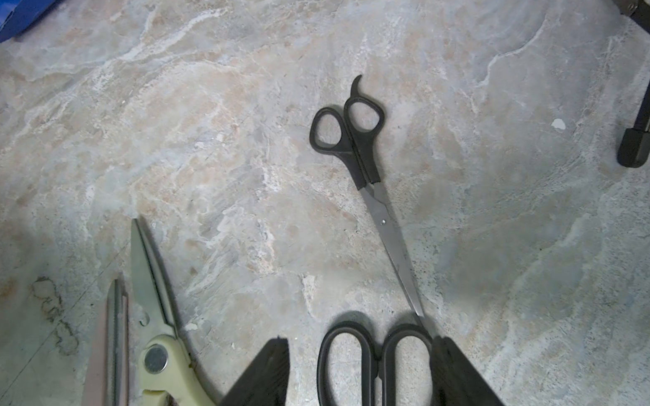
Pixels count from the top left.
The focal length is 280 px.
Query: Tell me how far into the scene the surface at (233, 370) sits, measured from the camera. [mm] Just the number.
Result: 184
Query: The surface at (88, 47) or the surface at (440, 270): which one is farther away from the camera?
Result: surface at (88, 47)
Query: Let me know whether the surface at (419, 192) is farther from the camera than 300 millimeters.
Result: no
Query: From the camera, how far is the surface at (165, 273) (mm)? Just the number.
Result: 201
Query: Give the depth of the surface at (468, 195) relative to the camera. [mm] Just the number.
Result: 176
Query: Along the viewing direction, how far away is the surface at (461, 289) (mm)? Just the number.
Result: 168
